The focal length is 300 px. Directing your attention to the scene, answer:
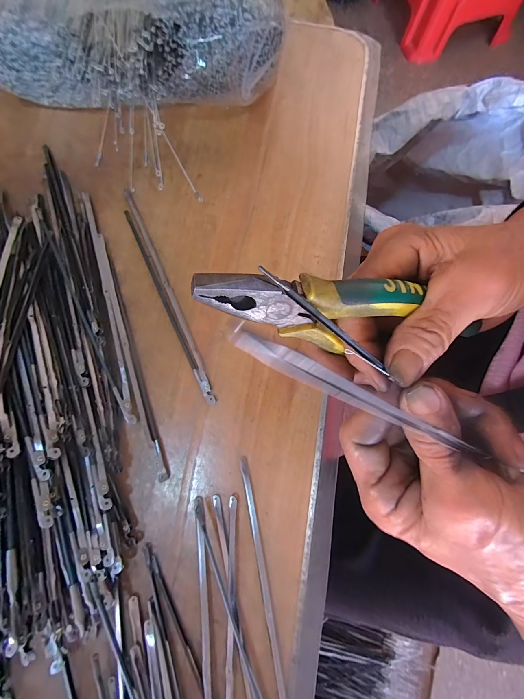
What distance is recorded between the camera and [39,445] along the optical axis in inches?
7.11

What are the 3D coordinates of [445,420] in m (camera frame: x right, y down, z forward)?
(0.083, 0.032, 0.139)

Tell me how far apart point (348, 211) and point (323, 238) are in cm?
3.4

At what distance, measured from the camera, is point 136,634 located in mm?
184

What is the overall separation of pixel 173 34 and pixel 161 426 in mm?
281

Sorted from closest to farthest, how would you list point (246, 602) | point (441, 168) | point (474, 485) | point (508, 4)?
point (474, 485)
point (246, 602)
point (441, 168)
point (508, 4)

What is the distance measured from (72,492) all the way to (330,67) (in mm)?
411

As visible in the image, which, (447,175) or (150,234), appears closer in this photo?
(150,234)

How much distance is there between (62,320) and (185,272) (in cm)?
9.3

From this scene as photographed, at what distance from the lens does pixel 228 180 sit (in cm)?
25.8

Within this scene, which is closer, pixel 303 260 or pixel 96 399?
pixel 96 399

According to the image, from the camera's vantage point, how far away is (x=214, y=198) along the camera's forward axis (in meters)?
0.26

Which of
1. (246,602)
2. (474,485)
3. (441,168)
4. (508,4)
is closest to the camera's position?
(474,485)

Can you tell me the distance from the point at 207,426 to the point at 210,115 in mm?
268

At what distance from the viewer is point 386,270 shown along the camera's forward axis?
0.498ft

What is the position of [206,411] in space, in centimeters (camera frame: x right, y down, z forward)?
(-4.0, 4.5, 22.0)

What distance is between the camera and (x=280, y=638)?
186mm

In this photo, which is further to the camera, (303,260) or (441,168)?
(441,168)

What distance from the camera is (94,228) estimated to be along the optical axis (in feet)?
0.81

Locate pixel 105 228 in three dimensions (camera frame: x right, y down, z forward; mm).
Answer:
(-129, -100, 250)

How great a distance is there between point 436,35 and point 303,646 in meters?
1.64

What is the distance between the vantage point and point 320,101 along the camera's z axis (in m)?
0.28

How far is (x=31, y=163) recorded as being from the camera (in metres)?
0.26
